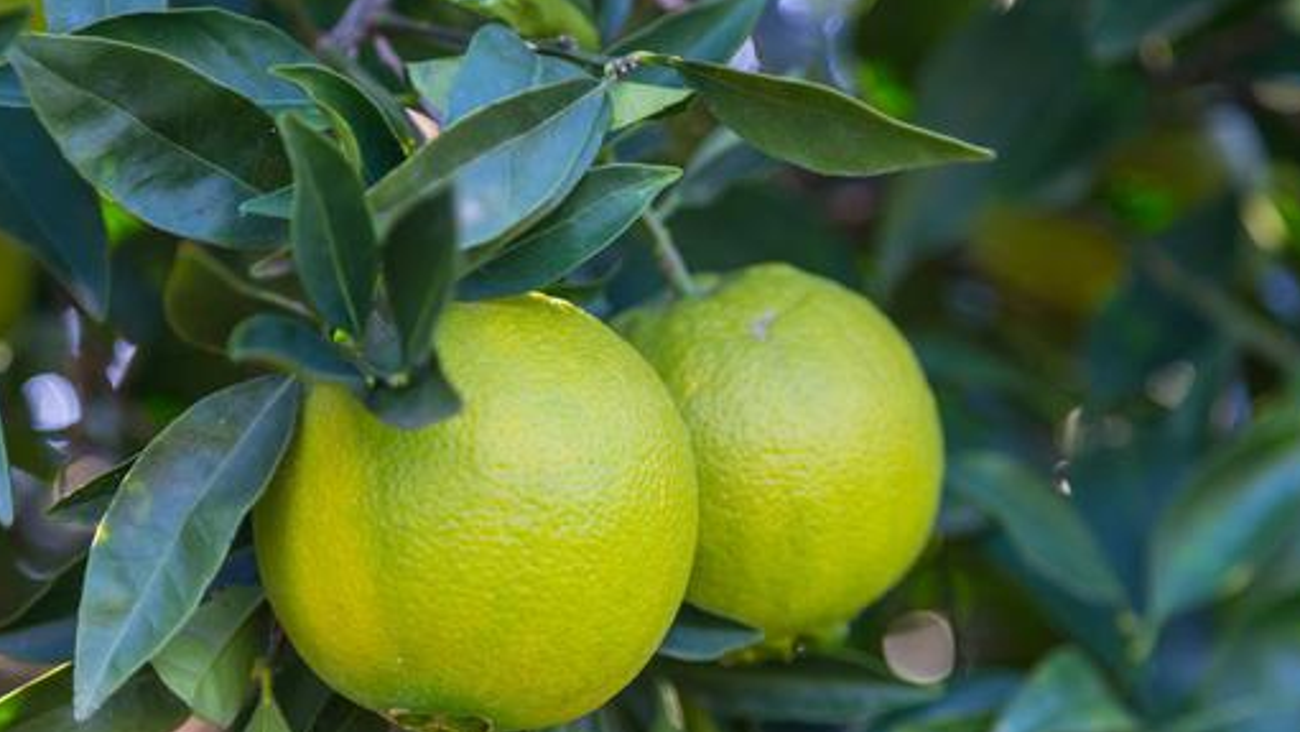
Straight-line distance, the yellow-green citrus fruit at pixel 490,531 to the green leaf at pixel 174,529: 5 cm.
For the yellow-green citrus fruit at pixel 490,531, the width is 8 cm.
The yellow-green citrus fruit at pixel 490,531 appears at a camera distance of 48 cm.
